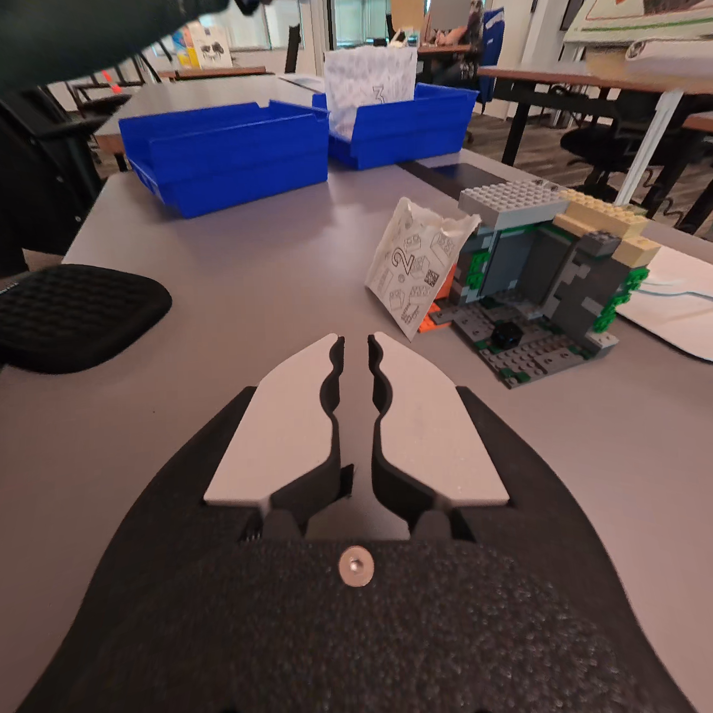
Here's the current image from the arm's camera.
Depth order question: does pixel (129, 563) come after pixel (331, 507) going away from the camera? True or false?
false

How far back from the lens is pixel (540, 624), in millimetres? Digits only.
43

Depth comparison between pixel (556, 492) and pixel (77, 469): which is farther?
pixel (77, 469)

Need depth of pixel (543, 54) from the camera. In millimetres, please. Digits only.
3772

How far is pixel (543, 54) to pixel (556, 492), in millimetres? Digits only.
5812

Can you estimate how far pixel (77, 469) is from pixel (688, 404), in millimetres? Digits only.
415

